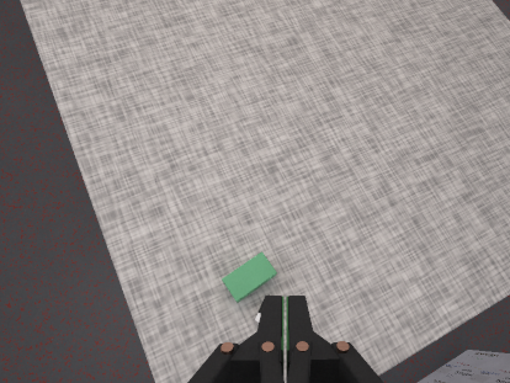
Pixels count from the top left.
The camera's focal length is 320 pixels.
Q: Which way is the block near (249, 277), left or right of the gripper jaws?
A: left
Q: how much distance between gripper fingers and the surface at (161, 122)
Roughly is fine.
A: 43 centimeters
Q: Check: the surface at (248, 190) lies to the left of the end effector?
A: yes
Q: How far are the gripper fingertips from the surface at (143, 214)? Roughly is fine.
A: 35 centimeters
